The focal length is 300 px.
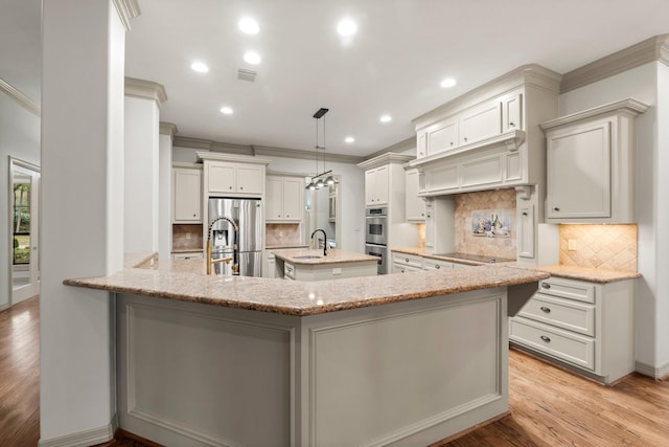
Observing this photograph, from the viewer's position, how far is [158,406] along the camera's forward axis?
1697 millimetres

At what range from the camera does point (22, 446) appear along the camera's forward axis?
5.73 feet

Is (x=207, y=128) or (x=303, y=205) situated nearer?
(x=207, y=128)

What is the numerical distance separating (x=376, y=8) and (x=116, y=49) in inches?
68.9

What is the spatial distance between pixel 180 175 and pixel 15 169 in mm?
2193

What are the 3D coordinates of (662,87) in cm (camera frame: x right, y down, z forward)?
(280, -116, 260)

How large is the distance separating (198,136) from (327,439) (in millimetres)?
5303

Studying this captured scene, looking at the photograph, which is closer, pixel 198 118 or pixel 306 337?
pixel 306 337

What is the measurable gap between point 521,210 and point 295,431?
305 cm

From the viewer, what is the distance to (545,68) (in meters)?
3.04

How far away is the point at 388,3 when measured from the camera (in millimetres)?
2160

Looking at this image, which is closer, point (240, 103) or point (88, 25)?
point (88, 25)

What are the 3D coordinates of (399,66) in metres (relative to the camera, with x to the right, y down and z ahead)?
(0.65, -1.56, 3.03)

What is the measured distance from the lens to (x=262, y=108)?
411 cm

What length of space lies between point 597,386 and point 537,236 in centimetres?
135

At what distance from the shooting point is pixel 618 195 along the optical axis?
8.50 ft

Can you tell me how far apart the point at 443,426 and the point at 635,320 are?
87.9 inches

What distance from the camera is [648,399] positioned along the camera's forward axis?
2.27m

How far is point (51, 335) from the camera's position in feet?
5.45

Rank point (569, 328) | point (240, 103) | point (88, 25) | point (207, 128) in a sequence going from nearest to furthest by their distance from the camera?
point (88, 25) → point (569, 328) → point (240, 103) → point (207, 128)

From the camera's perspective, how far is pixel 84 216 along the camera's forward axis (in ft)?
5.58

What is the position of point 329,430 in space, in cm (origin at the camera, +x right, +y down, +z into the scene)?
(-2, 98, 144)

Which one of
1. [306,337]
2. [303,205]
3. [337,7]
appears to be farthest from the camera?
[303,205]
